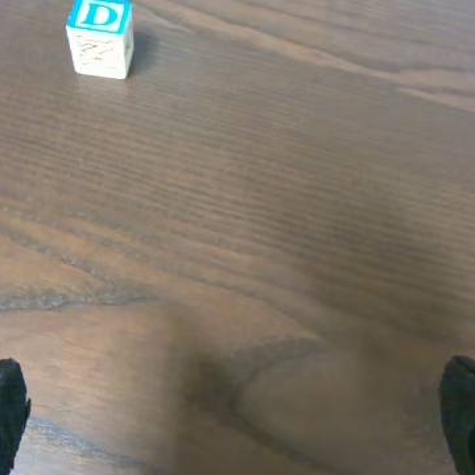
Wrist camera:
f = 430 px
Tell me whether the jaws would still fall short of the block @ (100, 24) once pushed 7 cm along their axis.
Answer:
yes
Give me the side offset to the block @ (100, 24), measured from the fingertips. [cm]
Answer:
Roughly 6.7 cm left for the block @ (100, 24).
